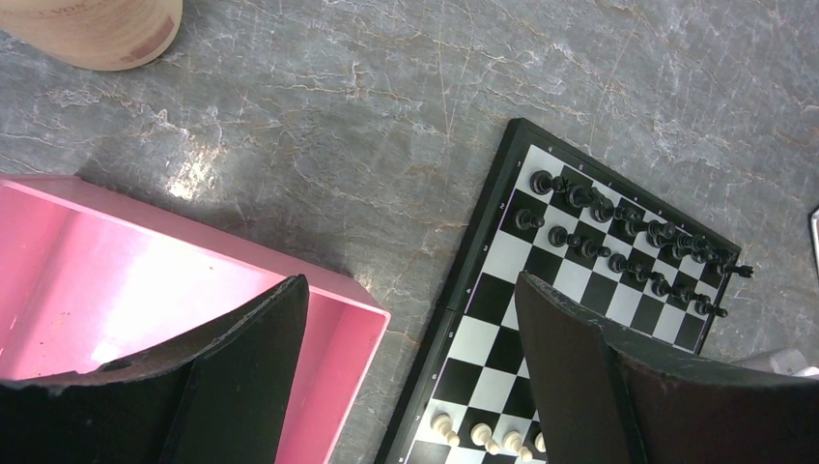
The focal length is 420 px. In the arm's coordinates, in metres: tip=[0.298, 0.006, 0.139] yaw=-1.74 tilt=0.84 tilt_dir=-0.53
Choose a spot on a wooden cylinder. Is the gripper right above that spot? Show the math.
Wooden cylinder: at (96, 29)
Going straight down, the gripper lands at: (339, 241)
Offset right in the image ~ -0.103 m
Offset up in the image ~ 0.094 m
Image right, in the arm's axes = (cos(yaw), sin(yaw)) = (cos(-1.74), sin(-1.74)) = (-0.168, -0.986)
Image up, in the arm's axes = (-sin(yaw), cos(yaw)) = (0.986, -0.168)
Move = offset right * image right + offset up * image up = -0.103 * (-0.168, -0.986) + 0.094 * (0.986, -0.168) = (0.110, 0.086) m
Goal = tip + move = (0.298, 0.006) + (0.110, 0.086) = (0.408, 0.092) m
Length of the move = sqrt(0.110**2 + 0.086**2) = 0.140 m
Lined up (within 0.02 m)? 0.140 >= 0.02, so no
